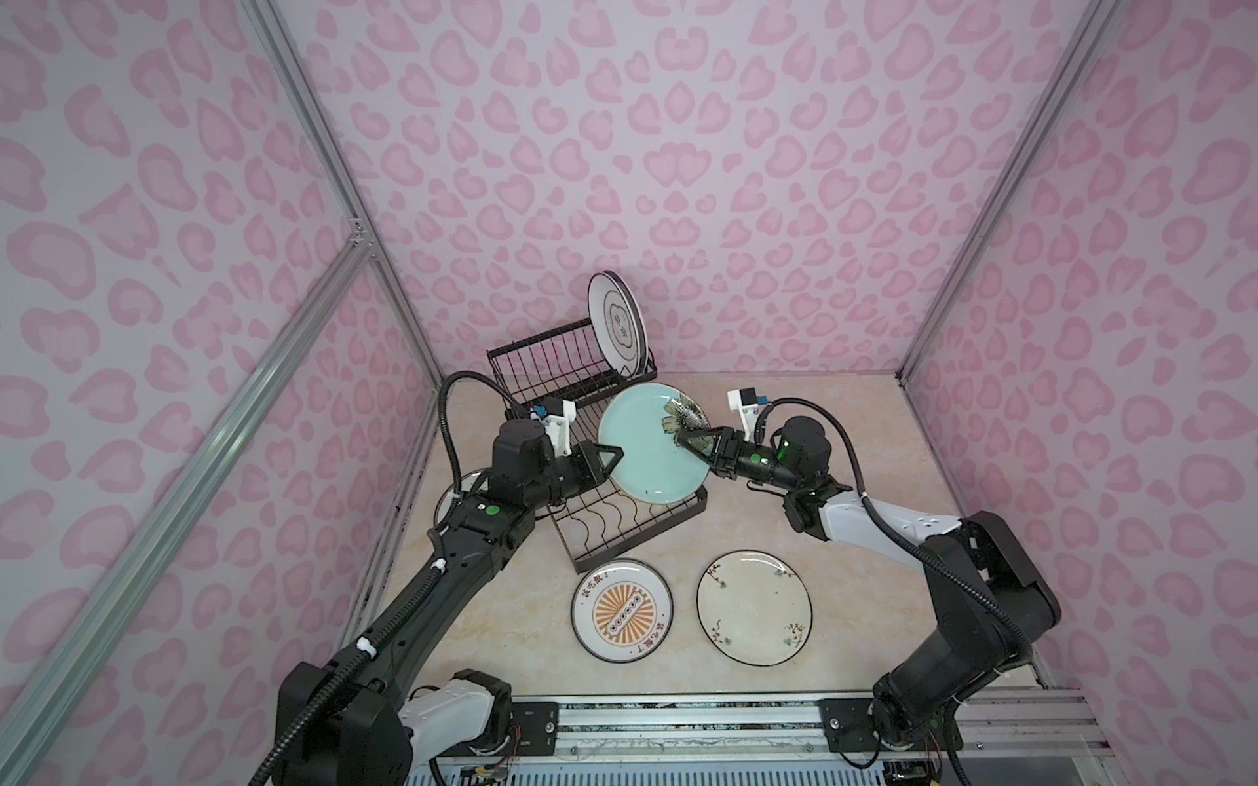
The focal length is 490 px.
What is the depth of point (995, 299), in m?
0.957
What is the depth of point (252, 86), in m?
0.702
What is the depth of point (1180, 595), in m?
0.644
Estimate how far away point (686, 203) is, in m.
0.944
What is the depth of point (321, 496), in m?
0.853
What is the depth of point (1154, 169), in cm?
66.4
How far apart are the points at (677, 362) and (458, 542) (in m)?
0.804
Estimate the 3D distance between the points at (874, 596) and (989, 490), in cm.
35.5
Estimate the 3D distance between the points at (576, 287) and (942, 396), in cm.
87.7
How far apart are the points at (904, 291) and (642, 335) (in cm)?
64.5
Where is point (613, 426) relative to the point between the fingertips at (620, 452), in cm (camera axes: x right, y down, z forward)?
-1.0, -4.3, -0.3
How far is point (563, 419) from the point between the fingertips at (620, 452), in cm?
11.3
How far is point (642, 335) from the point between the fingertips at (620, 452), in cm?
20.6
